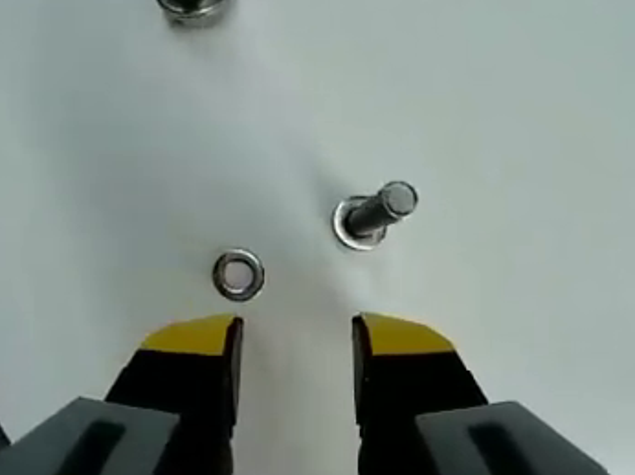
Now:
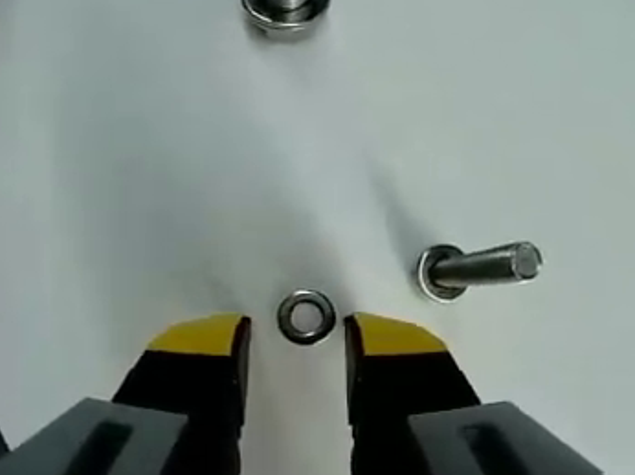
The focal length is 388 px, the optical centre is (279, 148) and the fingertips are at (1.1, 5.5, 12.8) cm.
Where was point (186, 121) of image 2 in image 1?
[119, 113]
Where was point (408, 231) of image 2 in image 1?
[326, 189]
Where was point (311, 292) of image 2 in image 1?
[241, 251]
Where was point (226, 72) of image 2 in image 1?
[150, 63]
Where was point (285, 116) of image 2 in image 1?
[205, 96]
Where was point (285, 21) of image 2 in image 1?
[198, 8]
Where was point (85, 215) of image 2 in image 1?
[49, 210]
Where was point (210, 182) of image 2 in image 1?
[146, 165]
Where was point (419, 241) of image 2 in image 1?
[335, 195]
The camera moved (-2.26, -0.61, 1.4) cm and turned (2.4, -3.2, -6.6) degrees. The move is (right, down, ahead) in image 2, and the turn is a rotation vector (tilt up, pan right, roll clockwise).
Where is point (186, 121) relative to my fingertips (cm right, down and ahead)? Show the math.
Match in image 1: (119, 113)
Lens distortion: too large to triangulate
Estimated depth ≈ 15.1 cm
Right of the camera = (x - centre x) · depth / focal length = (186 - 279) · 15.1 / 388 = -3.6 cm
Down from the camera = (y - centre y) · depth / focal length = (121 - 148) · 15.1 / 388 = -1.1 cm
From the fingertips = (right, down, depth) - fingertips = (-3.6, -1.1, 15.1) - (1.1, 5.5, 12.8) = (-4.7, -6.6, 2.3) cm
Between the fingers? no
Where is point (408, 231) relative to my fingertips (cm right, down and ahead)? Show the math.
Match in image 1: (326, 189)
Lens distortion: too large to triangulate
Estimated depth ≈ 13.5 cm
Right of the camera ≈ 4.8 cm
Down from the camera ≈ 3.1 cm
From the fingertips = (right, down, depth) - fingertips = (4.8, 3.1, 13.5) - (1.1, 5.5, 12.8) = (3.7, -2.4, 0.7) cm
Between the fingers? no
